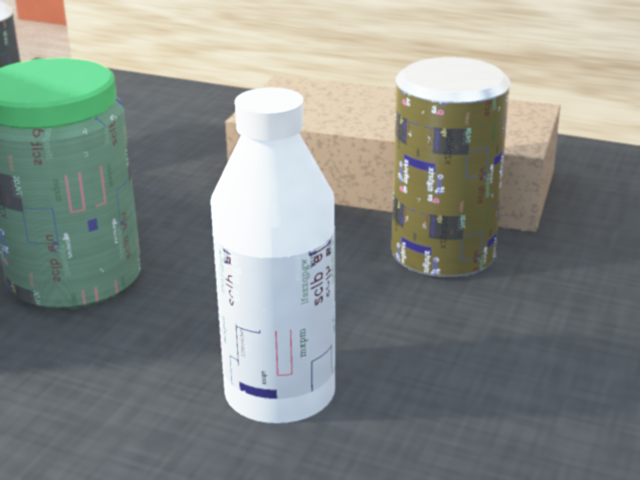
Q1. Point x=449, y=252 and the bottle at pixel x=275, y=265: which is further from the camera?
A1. point x=449, y=252

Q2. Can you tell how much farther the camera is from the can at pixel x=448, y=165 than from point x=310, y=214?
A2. 4.9 in

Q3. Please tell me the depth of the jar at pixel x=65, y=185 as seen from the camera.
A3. 21.8 in

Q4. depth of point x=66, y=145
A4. 21.4 in

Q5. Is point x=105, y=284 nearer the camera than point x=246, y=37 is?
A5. yes

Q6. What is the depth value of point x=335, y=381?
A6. 21.1 in

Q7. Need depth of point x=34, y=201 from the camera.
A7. 21.9 in

